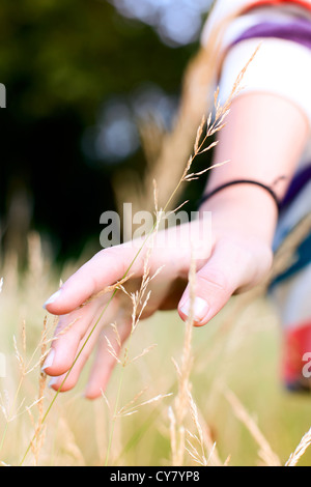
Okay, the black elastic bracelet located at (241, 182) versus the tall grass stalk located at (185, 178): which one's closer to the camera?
The tall grass stalk.
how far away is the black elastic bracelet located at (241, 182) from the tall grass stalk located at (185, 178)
0.129 metres.
